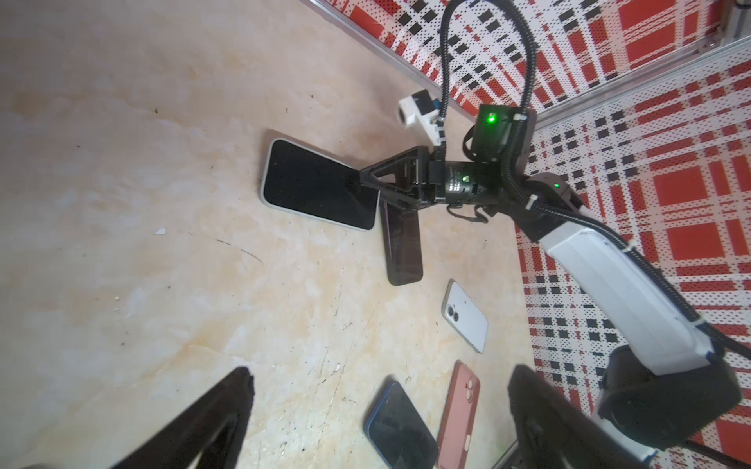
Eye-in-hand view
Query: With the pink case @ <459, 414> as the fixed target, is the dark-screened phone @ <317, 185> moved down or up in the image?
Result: down
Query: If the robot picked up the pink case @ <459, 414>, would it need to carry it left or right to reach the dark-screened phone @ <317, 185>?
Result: left
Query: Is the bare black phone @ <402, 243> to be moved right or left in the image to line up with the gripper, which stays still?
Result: left
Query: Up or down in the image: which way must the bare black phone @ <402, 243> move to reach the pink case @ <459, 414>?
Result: down
